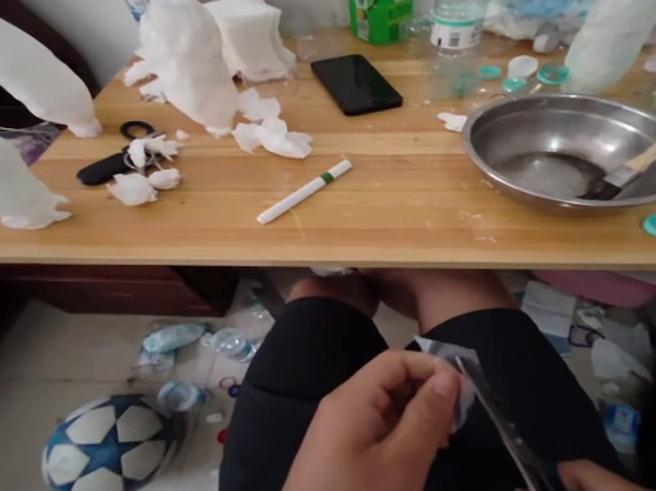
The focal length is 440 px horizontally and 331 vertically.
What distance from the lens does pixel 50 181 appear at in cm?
48.3

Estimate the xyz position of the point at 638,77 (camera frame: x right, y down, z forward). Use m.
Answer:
(0.413, -0.294, 0.525)

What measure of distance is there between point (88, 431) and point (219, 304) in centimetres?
36.3

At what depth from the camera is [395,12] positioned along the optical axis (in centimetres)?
56.2

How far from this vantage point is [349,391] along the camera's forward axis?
22.0 cm

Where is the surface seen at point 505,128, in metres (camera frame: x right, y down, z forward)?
(0.183, -0.159, 0.422)

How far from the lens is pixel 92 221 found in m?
0.444

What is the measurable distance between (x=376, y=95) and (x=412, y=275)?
421mm

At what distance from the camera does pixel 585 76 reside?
1.393 feet

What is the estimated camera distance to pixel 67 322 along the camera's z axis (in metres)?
1.180

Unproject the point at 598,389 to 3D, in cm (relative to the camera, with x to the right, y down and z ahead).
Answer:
(56.9, 39.7, 92.8)

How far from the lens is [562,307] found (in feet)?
3.413

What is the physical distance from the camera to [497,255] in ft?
1.228

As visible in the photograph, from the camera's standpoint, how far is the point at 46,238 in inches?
17.14

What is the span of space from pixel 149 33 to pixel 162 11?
0.094 feet

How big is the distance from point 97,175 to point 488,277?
0.507 meters
